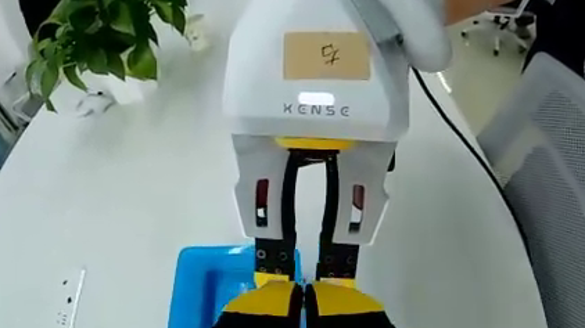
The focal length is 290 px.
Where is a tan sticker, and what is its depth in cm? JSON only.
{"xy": [315, 56], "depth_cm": 8.2}
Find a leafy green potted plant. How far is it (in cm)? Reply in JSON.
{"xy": [99, 32], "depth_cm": 39.7}
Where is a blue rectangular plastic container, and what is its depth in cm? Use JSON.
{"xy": [214, 274], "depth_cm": 29.3}
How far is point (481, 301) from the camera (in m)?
0.227
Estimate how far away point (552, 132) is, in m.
0.263
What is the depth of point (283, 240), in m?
0.159
